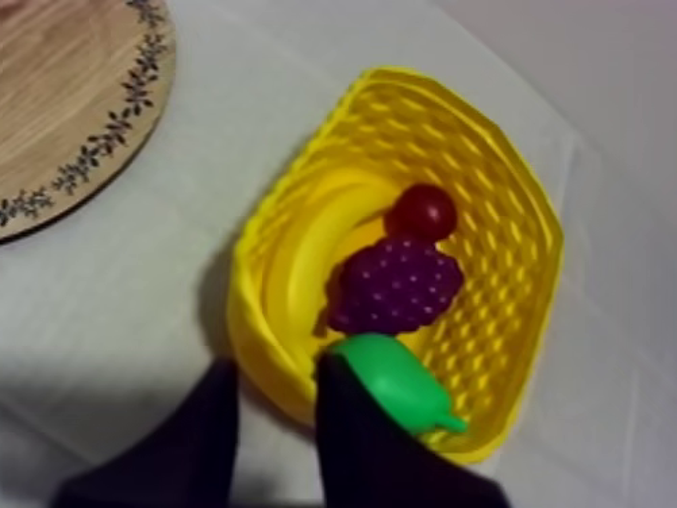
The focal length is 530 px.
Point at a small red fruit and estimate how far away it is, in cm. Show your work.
Pixel: (420, 211)
Edges: (392, 206), (457, 220)
Apparent size = sqrt((457 - 392)**2 + (220 - 206)**2) = 66 px
Real size ~ 4.9 cm
Distance = focal length * real size / apparent size = 530 * 4.9 / 66 = 39.3 cm
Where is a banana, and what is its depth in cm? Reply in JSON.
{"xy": [319, 253], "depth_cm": 35.2}
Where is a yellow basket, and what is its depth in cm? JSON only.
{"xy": [466, 162], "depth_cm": 35.9}
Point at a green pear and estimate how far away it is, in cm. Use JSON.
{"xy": [397, 381], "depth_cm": 29.1}
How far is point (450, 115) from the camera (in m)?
0.334
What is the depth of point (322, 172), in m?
0.371
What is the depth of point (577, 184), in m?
0.518
